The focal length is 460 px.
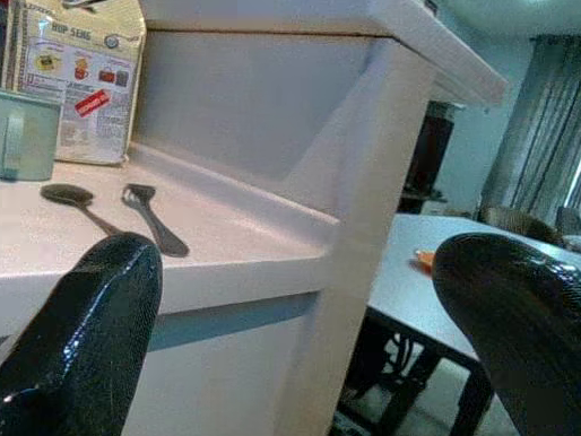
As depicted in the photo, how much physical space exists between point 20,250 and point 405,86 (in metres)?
0.349

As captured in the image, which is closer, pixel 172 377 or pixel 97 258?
pixel 97 258

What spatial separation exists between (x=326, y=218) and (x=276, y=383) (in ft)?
0.568

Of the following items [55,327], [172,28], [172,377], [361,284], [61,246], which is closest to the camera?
[55,327]

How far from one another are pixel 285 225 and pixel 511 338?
1.275 feet

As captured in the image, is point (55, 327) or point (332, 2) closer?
point (55, 327)

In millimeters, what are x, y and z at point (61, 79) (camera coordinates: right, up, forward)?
(-278, 168, 544)

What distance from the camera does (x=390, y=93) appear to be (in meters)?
0.423

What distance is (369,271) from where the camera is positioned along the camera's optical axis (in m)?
0.498

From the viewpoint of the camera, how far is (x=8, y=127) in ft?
1.351

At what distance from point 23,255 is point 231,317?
17.2 cm

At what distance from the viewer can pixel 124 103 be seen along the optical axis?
0.602m

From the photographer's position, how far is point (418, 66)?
1.448 ft

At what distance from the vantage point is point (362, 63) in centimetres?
42.3

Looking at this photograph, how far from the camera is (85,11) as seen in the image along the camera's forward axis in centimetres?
57.2

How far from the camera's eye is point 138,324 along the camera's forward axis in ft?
0.285

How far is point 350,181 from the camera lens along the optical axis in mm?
430

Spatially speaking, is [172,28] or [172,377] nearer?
[172,377]

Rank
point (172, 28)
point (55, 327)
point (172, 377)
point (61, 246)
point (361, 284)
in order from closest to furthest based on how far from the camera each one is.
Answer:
point (55, 327) < point (61, 246) < point (172, 377) < point (361, 284) < point (172, 28)

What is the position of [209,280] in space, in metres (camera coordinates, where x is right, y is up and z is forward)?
(-0.059, -0.046, 0.331)

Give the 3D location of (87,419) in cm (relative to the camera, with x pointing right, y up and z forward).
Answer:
(-2.9, -2.9, 6.5)

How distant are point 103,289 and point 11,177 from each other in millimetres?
428

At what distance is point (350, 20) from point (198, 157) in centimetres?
26.2
